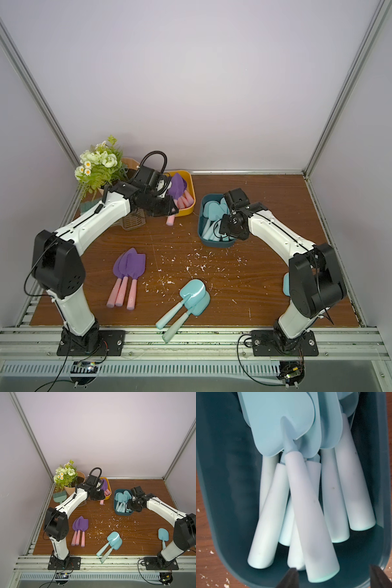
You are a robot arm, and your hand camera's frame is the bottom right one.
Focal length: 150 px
Looking through the camera, the teal box near (215,474) is about 0.16 meters away.
Between the point at (205,534) and the teal box near (215,474), the distance is 0.16 meters.
The distance from the camera to the point at (205,534) is 0.28 meters.
The straight-line distance between the point at (201,536) and the point at (276,555) is 0.16 meters.
Seen from the camera, the point at (259,409) lies at a depth of 0.16 meters.
For the point at (227,477) versus the point at (201,536), the deeper object is the point at (201,536).
The point at (276,555) has a depth from the camera of 0.18 meters.
